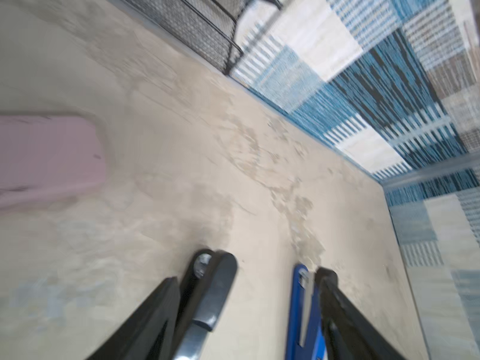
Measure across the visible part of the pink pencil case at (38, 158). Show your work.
Real span ~ 7.1 cm
Edges: (38, 115), (38, 201)
Span in the image = 201 - 115 = 86 px
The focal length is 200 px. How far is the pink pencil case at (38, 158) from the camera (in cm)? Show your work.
Distance from the camera = focal length * real span / span in the image = 200 * 7.1 / 86 = 16.5 cm
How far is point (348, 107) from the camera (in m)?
0.50
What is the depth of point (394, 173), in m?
0.76
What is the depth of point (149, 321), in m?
0.07
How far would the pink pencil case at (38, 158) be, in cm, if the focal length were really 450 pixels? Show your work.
Distance from the camera = focal length * real span / span in the image = 450 * 7.1 / 86 = 37.2 cm
